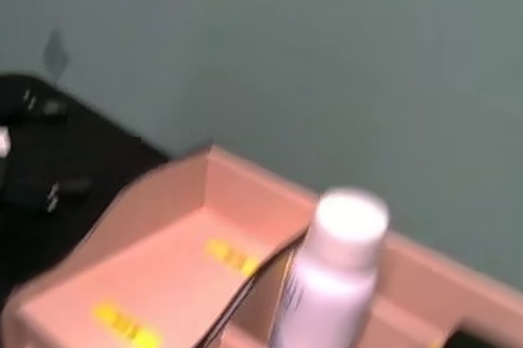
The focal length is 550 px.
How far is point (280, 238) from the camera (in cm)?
39.9
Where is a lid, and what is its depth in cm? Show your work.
Location: (350, 224)
Opposite edges: (313, 217), (381, 240)
Apparent size = sqrt((381 - 313)^2 + (240 - 217)^2) = 72 px
Real size: about 3.2 cm
Depth = focal length * real size / apparent size = 550 * 3.2 / 72 = 24.4 cm
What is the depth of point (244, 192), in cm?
40.5
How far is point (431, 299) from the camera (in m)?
0.34
